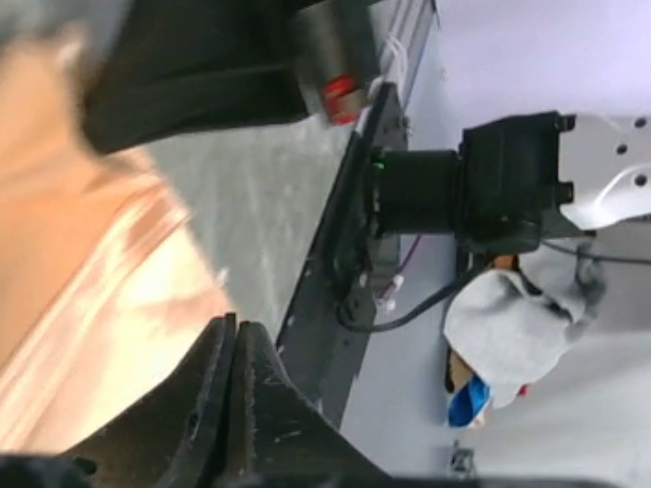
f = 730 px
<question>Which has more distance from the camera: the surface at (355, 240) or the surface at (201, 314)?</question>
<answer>the surface at (355, 240)</answer>
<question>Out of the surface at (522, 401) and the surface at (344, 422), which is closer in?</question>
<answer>the surface at (344, 422)</answer>
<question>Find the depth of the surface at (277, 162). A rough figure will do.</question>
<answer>16 in</answer>
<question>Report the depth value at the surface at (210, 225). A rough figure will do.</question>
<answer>14 in</answer>
